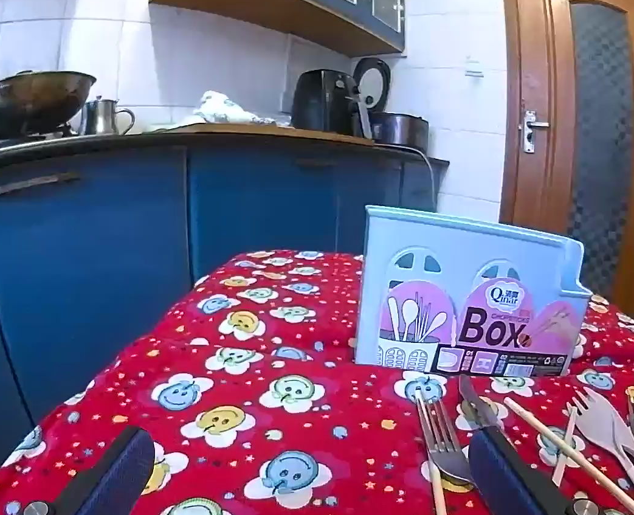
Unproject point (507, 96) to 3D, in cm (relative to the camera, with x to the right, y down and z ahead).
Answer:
(78.0, -70.1, 132.3)

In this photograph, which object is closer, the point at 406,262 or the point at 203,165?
the point at 406,262

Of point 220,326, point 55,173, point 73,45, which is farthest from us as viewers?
point 73,45

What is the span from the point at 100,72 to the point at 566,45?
167.1cm

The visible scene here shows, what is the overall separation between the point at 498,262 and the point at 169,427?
233 mm

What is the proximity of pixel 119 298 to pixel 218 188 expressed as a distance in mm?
284

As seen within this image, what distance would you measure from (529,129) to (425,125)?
442 mm

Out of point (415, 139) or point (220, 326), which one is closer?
point (220, 326)

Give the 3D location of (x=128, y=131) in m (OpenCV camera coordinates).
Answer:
(-0.565, -0.405, 1.002)

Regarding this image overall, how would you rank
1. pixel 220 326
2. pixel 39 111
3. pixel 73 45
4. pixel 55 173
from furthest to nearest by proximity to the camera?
pixel 73 45 → pixel 39 111 → pixel 55 173 → pixel 220 326

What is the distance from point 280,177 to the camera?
2.779ft

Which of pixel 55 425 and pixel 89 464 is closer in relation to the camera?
pixel 89 464

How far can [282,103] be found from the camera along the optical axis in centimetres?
147.2

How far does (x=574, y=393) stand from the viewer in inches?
8.64

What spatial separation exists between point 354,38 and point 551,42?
0.837m

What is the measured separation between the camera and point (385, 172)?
1.211 m

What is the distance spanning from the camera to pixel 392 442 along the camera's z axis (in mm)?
181

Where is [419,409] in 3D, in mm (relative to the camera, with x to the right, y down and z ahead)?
(62, 89, 206)

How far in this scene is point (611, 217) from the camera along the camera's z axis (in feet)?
3.765

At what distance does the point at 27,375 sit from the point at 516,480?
658 mm

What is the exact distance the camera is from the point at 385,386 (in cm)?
23.4

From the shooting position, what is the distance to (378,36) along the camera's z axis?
4.570 feet

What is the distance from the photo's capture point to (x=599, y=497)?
0.122 metres
